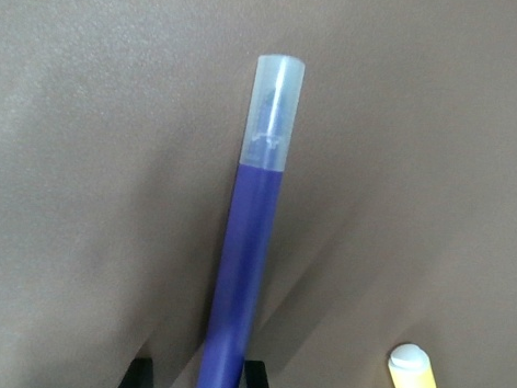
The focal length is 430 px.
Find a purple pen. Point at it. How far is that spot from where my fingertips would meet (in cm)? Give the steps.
Where the fingertips would meet: at (198, 385), depth ≈ 16.4 cm
Purple pen: at (243, 275), depth ≈ 14.1 cm
Ahead = object depth − fingertip depth = 14.1 − 16.4 = -2.3 cm
Right of the fingertips ≈ 1.7 cm
Down from the fingertips ≈ -4.5 cm
Total distance = √(ahead² + right² + down²) = √((-2.3)² + 1.7² + (-4.5)²) = 5.3 cm
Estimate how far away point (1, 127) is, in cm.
12.9
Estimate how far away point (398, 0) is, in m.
0.144
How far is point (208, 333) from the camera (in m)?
0.149
